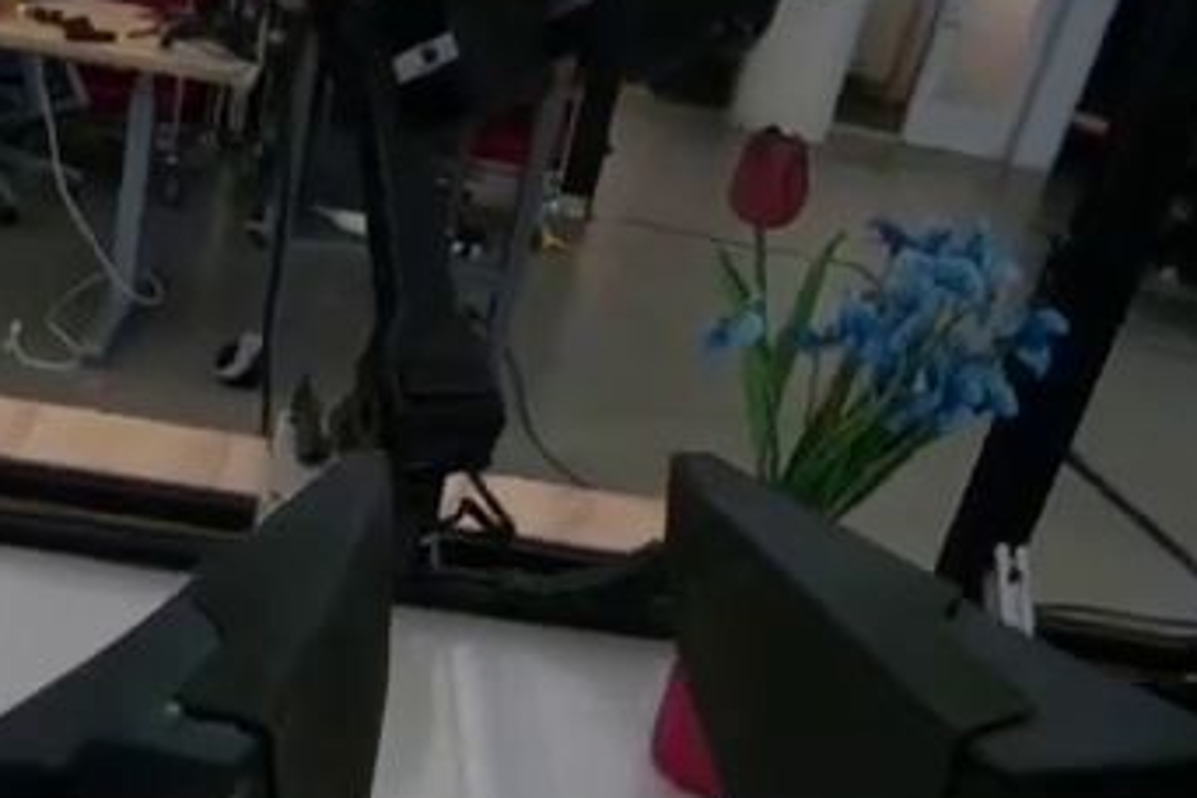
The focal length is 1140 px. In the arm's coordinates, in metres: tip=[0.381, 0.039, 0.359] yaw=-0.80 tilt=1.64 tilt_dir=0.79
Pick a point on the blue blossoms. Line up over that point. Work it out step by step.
Blue blossoms: at (890, 341)
Spot straight below the gripper: below the image
Offset right in the image ≈ 0.183 m
Offset up in the image ≈ 0.336 m
Image right, in the arm's axes = (cos(yaw), sin(yaw)) = (cos(-0.80), sin(-0.80)) = (0.697, -0.717)
Image up, in the arm's axes = (-sin(yaw), cos(yaw)) = (0.717, 0.697)
Move = offset right × image right + offset up × image up = 0.183 × (0.697, -0.717) + 0.336 × (0.717, 0.697) = (0.368, 0.103) m
Target = tip + move = (0.381, 0.039) + (0.368, 0.103) = (0.749, 0.142) m
Length of the move = √(0.368² + 0.103²) = 0.382 m
Lined up already (within 0.02 m)? 0.382 ≥ 0.02, so no
